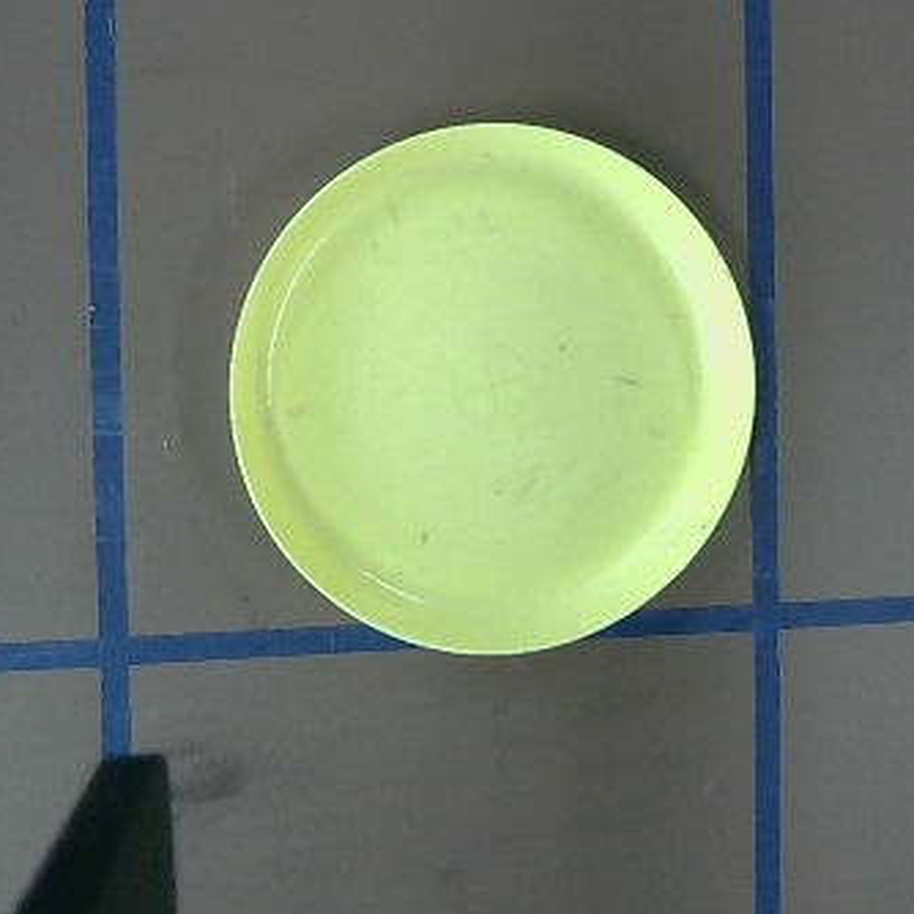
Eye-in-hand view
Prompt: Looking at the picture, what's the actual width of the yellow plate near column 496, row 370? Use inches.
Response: About 7.3 in across.

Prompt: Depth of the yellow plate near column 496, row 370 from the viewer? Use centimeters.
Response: It's 45.5 cm away.

